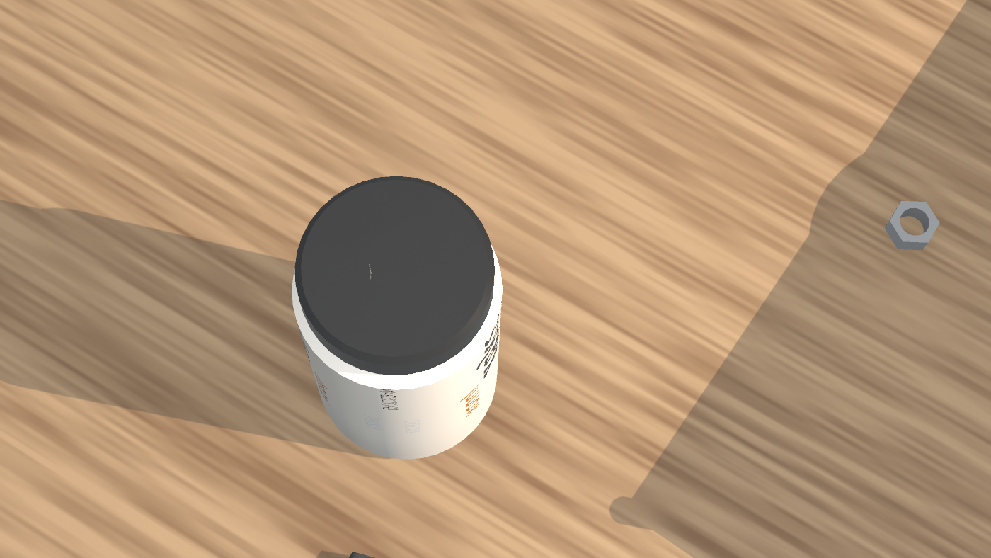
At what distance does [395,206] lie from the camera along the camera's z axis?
511 mm

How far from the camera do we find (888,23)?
667mm

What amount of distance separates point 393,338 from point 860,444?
20.2cm

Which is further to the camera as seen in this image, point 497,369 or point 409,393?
point 497,369

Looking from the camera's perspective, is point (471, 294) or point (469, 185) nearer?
point (471, 294)

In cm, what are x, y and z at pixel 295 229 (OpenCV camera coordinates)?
(-7.4, -1.9, 63.6)

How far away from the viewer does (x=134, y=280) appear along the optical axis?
62.9 cm

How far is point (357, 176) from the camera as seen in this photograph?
2.110 ft

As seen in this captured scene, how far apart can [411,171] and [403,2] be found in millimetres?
71

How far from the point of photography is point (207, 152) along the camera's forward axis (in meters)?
0.645

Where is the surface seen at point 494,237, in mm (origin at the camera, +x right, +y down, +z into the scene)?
(0, -15, 636)

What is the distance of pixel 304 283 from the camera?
50.2cm

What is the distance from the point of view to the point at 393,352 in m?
0.496

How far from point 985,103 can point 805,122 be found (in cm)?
7.0

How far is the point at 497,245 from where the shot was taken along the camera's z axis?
635mm

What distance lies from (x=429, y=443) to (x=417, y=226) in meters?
0.105

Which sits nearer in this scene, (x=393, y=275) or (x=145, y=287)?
(x=393, y=275)

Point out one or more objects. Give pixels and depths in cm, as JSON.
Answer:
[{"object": "nut", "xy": [917, 213], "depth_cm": 63.7}]
